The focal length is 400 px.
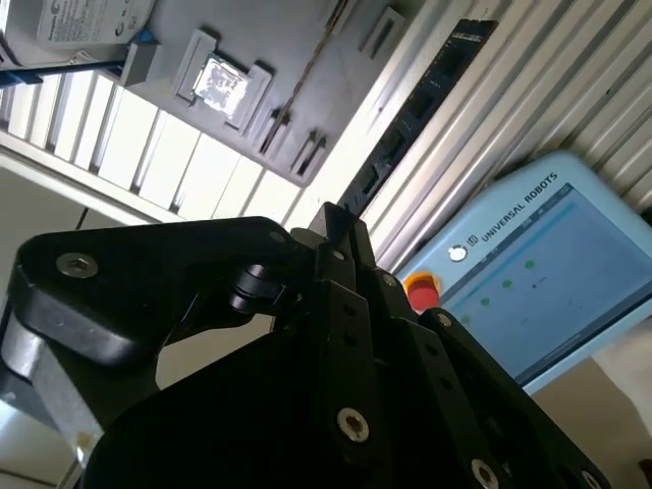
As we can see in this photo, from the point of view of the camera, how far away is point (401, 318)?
0.327 feet

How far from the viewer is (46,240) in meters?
0.07

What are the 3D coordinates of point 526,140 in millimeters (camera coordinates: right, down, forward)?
(176, -91, 351)

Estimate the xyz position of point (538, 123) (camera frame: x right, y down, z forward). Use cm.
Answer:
(18.3, -10.3, 34.4)

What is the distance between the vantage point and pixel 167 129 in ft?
1.15

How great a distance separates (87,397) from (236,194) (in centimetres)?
32.9

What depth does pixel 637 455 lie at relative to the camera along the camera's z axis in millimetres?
1840

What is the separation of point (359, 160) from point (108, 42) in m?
0.21

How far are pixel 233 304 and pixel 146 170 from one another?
31.4 cm

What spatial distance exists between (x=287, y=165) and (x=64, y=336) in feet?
1.00

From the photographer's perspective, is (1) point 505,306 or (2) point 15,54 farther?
(1) point 505,306

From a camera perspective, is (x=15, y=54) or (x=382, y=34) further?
(x=382, y=34)

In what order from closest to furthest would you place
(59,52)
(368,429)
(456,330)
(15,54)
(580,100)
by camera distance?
(368,429) → (456,330) → (15,54) → (59,52) → (580,100)

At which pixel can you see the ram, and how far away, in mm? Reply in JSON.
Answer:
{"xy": [418, 107], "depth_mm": 143}

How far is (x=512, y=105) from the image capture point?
337 mm

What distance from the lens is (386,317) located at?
0.343 feet

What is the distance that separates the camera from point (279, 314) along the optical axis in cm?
10.9

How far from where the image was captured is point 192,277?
8.7 centimetres
